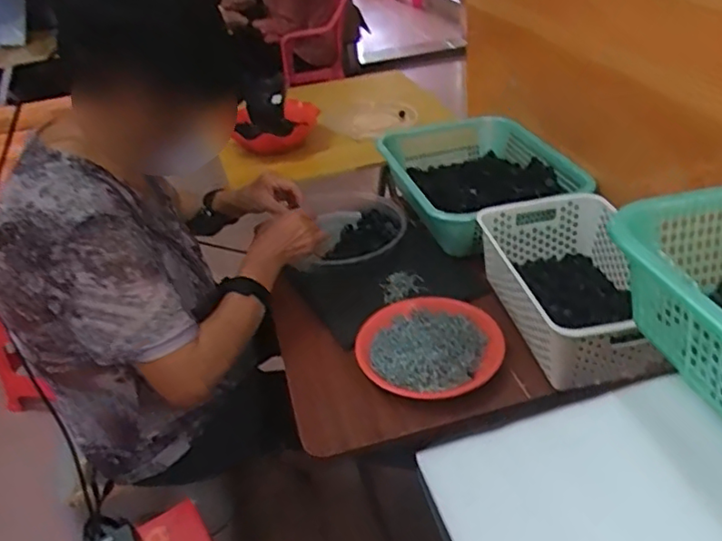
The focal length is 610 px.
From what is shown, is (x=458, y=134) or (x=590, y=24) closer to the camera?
(x=458, y=134)

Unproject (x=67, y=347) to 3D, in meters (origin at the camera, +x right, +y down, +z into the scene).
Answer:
(-0.364, 0.096, 0.789)

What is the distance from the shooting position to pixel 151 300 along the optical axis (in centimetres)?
73.3

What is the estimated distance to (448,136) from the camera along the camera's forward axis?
132.9 cm

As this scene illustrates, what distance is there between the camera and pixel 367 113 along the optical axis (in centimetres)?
163.8

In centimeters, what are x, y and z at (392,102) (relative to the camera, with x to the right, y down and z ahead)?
(8.6, -44.9, 163.4)

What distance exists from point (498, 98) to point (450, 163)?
73.9 cm

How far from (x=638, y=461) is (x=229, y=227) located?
825mm

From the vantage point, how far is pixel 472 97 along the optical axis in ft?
6.530

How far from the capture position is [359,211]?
44.99 inches

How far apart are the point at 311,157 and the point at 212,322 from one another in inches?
27.41

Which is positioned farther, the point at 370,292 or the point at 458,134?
the point at 458,134

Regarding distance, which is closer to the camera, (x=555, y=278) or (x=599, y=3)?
(x=555, y=278)

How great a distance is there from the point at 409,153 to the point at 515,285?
22.78 inches

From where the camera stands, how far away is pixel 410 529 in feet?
3.783

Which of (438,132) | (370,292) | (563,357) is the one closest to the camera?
(563,357)

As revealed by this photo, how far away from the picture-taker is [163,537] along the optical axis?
0.730 m

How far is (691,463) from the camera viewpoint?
40.0 cm

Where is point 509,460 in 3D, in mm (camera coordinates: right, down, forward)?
(103, 132, 420)

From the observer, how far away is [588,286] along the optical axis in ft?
2.888

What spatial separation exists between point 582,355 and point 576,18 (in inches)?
49.86

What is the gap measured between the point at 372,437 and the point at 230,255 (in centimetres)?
55.5

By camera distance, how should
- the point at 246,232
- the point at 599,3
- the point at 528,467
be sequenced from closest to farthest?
the point at 528,467, the point at 246,232, the point at 599,3
